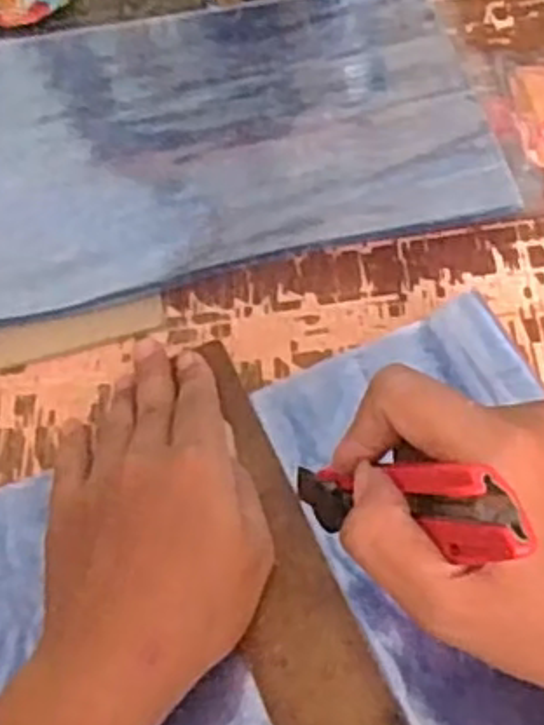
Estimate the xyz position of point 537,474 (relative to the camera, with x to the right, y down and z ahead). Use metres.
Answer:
(0.084, 0.036, 0.304)

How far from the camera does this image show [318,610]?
40.6 centimetres

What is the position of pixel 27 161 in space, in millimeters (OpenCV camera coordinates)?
(-149, -123, 635)

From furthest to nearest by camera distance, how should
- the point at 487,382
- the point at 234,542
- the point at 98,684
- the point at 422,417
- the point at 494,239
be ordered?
the point at 494,239, the point at 487,382, the point at 234,542, the point at 98,684, the point at 422,417

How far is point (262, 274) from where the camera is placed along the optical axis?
0.551 metres

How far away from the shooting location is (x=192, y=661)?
0.376m

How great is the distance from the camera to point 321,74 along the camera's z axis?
2.122ft

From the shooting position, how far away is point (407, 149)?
1.887ft

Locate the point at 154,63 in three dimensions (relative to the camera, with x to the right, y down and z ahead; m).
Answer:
(-0.078, -0.200, 0.688)

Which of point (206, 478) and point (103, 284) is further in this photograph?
point (103, 284)

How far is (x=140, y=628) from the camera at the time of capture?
0.368 meters

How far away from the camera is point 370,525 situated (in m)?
0.321

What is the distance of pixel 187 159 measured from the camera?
23.71 inches

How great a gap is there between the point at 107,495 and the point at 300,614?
9.4 cm

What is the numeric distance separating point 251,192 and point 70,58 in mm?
221

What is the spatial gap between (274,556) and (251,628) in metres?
0.031

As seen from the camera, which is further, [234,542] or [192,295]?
[192,295]

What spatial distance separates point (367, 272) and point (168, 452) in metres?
0.181

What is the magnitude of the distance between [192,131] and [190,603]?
33.8 cm

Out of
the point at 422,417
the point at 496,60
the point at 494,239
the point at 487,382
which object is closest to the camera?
the point at 422,417

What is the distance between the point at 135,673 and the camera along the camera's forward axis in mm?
363

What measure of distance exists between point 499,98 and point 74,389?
0.310 metres

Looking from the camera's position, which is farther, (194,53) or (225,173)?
(194,53)
